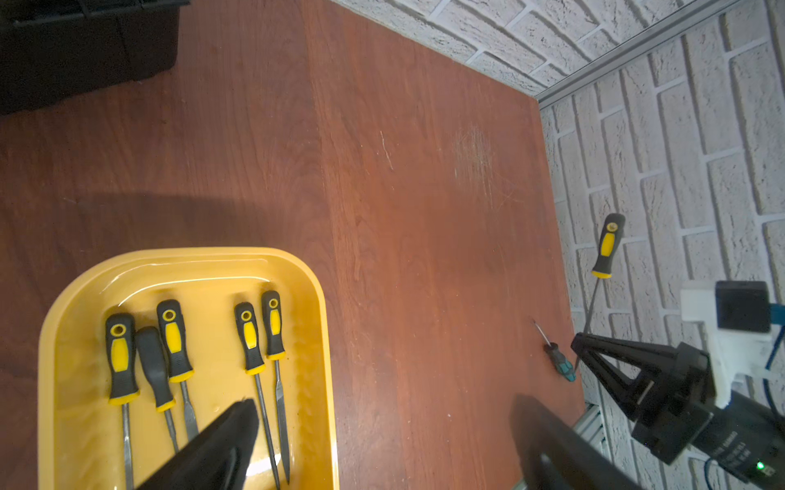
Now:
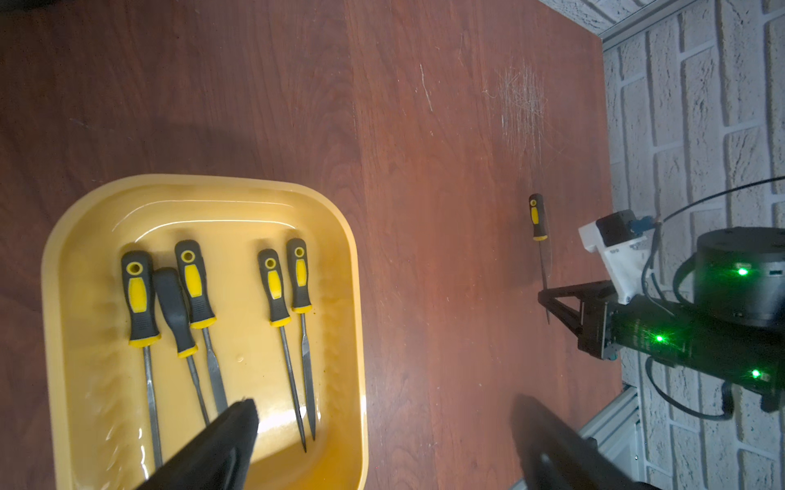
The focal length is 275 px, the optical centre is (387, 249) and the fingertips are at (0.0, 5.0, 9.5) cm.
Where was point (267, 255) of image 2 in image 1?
[244, 308]
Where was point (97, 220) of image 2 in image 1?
[89, 291]
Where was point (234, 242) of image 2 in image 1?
[212, 298]
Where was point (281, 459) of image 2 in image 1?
out of view
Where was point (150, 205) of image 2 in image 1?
[134, 270]
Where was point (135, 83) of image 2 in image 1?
[125, 164]
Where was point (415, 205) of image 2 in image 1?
[380, 251]
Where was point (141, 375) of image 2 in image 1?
[119, 432]
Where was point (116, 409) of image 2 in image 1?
[93, 469]
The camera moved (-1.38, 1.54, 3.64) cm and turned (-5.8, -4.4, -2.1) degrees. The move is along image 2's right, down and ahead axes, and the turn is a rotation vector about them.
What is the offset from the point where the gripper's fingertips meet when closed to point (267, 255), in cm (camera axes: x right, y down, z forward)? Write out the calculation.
In image 1: (244, 308)
Lens distortion: small, but non-square pixels can throw off triangulation
Estimated depth: about 22.8 cm
Right of the camera = (x - centre x) * depth / focal length = (267 - 387) * 22.8 / 275 = -9.9 cm
Down from the camera = (y - centre y) * depth / focal length = (255 - 249) * 22.8 / 275 = 0.5 cm
From the fingertips = (right, down, depth) - fingertips = (-9.9, 0.5, 22.8) - (0.0, 5.0, 9.5) = (-9.9, -4.5, 13.3) cm
Is that point where the fingertips would close? no
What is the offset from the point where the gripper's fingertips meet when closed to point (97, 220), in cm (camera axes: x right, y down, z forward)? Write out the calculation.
In image 1: (89, 291)
Lens distortion: small
With the camera's turn undone = (89, 291) rotated by (5.8, 4.4, 2.1) degrees = (133, 251)
Parallax in x = 133 - 97 = 36 px
Pixels from centre = 133 - 387 = -254 px
Depth = (focal length * move right - pixels from centre * move ahead) / parallax = (275 * (-1.38) - (-254) * 3.64) / 36 = (-379.5 - (-924.56)) / 36 = 545.06 / 36 = 15.1 cm
Right of the camera = (x - centre x) * depth / focal length = (97 - 387) * 15.1 / 275 = -15.9 cm
Down from the camera = (y - centre y) * depth / focal length = (220 - 249) * 15.1 / 275 = -1.6 cm
From the fingertips = (right, down, depth) - fingertips = (-15.9, -1.6, 15.1) - (0.0, 5.0, 9.5) = (-15.9, -6.6, 5.6) cm
Is that point where the fingertips would close? no
